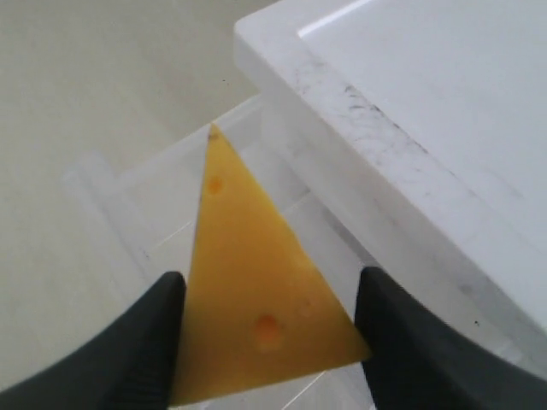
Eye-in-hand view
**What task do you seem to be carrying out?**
moving an item over a clear container

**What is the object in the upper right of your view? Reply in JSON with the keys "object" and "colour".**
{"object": "box-like unit with a raised rim", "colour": "white"}

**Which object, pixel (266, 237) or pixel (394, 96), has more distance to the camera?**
pixel (394, 96)

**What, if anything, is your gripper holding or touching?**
It is holding an orange-yellow wedge with reddish spots, like a toy pizza slice.

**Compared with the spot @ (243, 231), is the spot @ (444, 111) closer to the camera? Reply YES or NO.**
NO.

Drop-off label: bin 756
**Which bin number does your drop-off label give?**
The label gives bin 756.

